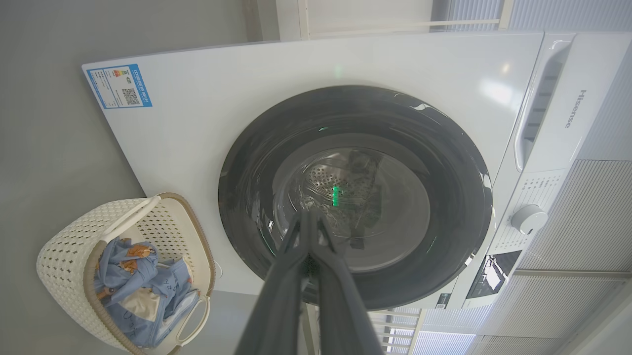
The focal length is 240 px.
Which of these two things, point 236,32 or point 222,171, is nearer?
point 222,171

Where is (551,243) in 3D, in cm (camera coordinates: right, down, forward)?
(136.2, 42.9, 133.6)

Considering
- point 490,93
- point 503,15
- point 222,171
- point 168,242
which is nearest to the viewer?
point 490,93

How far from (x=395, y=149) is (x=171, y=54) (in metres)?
0.355

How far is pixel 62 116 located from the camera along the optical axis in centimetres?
37.3

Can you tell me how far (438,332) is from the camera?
73.24 inches

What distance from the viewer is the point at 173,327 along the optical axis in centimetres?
46.9

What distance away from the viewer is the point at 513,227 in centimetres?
42.3

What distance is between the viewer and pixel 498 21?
81.3 centimetres

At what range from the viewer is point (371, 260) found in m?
0.511

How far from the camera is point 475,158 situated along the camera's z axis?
33.2 centimetres

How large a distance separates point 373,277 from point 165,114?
50.1cm

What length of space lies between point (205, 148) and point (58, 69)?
0.840 ft

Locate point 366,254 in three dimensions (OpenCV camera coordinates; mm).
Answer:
(110, 182, 518)

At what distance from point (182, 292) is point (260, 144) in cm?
37.3

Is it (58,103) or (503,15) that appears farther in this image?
(503,15)

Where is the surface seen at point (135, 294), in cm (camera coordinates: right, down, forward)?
(-33.3, 23.4, 44.0)

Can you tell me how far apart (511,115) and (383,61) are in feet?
0.635

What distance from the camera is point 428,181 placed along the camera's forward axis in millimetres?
384

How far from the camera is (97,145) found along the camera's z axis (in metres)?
0.431

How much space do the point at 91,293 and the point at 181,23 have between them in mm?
636

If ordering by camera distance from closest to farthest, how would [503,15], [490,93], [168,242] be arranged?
[490,93], [168,242], [503,15]

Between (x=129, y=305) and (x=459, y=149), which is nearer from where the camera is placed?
(x=459, y=149)
